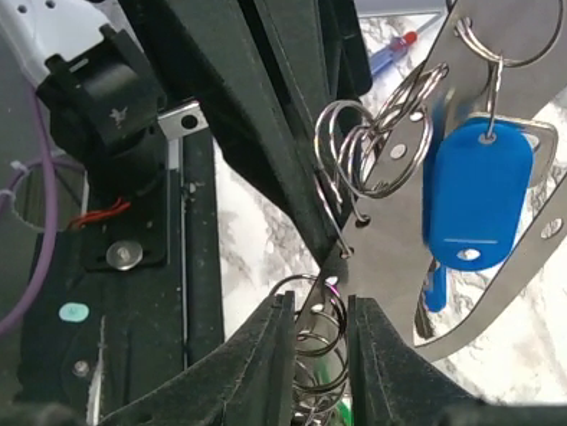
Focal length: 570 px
Operator: Before I do anything, I need to know how wide the blue tag seen at (478, 183) is.
Robot: 0.027 metres
Operator: How far away from the viewer does the blue tag seen at (478, 183) sit?
Robot: 0.150 metres
